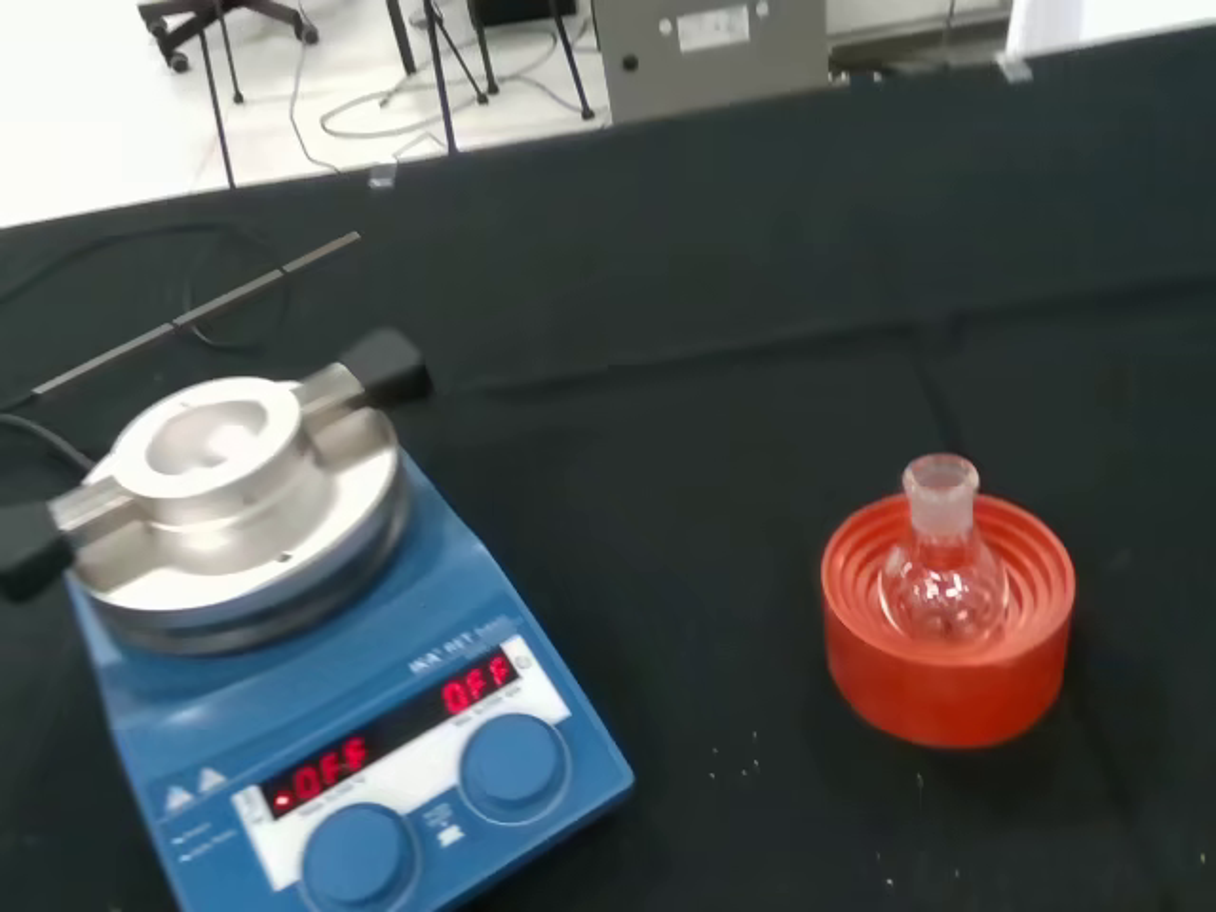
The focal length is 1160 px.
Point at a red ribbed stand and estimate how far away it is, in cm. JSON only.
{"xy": [939, 694], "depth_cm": 43.4}
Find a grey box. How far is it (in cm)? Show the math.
Position in the image: (677, 56)
Endpoints: (605, 60), (827, 60)
Span in the image = 827 - 605 = 222 px
Actual span: about 42.5 cm
Depth = focal length * actual span / span in the image = 1160 * 42.5 / 222 = 222.1 cm
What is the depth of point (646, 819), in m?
0.45
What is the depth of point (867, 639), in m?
0.44
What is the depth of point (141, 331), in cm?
79.1
